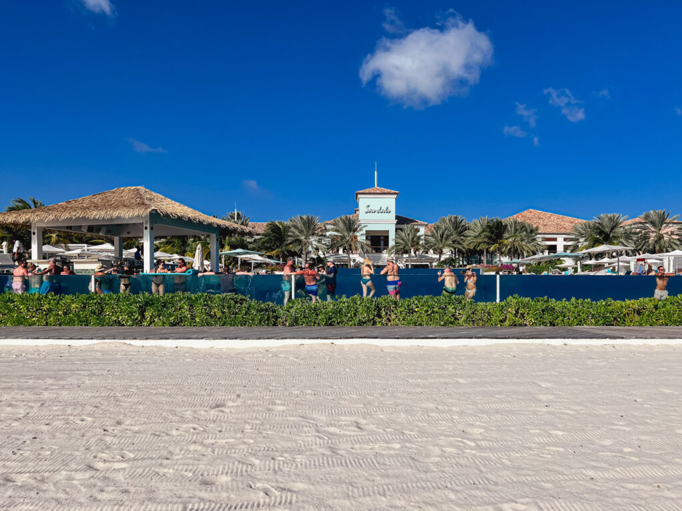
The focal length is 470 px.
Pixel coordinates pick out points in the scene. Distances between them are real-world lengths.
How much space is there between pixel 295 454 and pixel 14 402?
2.89 meters

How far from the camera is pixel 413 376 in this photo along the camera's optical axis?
5.49 meters

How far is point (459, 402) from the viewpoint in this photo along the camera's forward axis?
4.39 m

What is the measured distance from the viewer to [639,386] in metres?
4.98

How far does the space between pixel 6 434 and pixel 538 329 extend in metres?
7.79

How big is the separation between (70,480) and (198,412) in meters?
1.37

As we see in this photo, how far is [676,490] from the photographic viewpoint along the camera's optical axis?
8.73 ft

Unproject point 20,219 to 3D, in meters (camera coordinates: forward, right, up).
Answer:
(17.12, -11.60, 1.32)

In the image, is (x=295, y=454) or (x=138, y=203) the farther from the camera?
(x=138, y=203)

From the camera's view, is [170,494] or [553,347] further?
[553,347]

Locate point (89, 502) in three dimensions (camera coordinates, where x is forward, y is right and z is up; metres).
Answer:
(2.51, -1.34, -1.32)

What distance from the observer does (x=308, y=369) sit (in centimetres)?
586

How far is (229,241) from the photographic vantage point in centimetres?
4600

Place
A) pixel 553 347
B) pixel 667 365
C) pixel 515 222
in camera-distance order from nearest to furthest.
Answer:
pixel 667 365, pixel 553 347, pixel 515 222

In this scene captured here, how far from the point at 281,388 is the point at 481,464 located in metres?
2.46

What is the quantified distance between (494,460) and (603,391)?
94.0 inches

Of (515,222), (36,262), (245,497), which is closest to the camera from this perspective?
(245,497)

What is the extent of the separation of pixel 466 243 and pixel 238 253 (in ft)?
91.7

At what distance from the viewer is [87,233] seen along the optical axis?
2053 centimetres

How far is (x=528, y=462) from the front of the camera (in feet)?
10.00

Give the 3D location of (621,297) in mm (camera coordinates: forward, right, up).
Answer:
(17203, 10223, -1540)

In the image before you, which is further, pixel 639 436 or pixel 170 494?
pixel 639 436

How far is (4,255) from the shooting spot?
69.3 feet
